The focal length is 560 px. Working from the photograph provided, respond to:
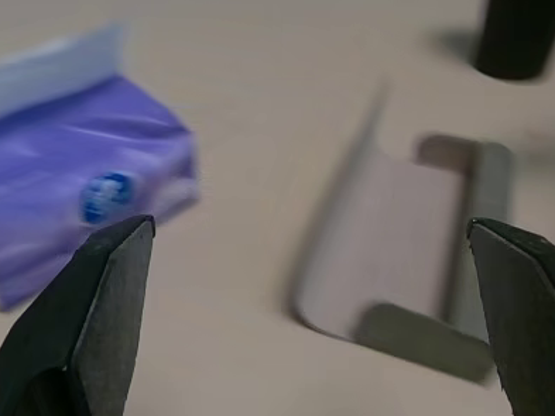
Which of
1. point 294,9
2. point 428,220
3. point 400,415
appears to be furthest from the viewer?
point 294,9

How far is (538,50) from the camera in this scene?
42.9 cm

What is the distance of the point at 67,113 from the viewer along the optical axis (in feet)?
0.87

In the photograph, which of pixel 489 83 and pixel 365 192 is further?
pixel 489 83

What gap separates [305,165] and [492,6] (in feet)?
0.69

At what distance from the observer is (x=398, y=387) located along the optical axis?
224 mm

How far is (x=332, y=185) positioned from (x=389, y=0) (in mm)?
348

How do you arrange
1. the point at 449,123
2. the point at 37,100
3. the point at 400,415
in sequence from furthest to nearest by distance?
the point at 449,123 > the point at 37,100 > the point at 400,415

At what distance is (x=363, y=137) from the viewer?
1.216 ft

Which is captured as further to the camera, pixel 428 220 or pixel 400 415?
pixel 428 220

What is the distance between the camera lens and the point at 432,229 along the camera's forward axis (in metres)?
0.30

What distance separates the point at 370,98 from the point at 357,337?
22.8 centimetres

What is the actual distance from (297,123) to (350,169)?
0.06 m

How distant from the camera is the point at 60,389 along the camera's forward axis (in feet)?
0.25

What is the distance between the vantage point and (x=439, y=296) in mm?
261

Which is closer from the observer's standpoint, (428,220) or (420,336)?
(420,336)

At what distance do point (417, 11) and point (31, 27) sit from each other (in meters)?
0.39

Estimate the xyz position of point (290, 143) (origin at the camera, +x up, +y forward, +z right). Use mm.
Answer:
(43, 363, 9)

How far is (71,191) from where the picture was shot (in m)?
0.24

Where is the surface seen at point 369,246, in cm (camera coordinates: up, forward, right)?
(-1.9, 28.4, 4.7)

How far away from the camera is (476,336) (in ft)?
0.71

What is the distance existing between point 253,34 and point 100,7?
0.564ft

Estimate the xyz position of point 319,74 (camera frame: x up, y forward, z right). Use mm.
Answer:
(109, 445, 35)
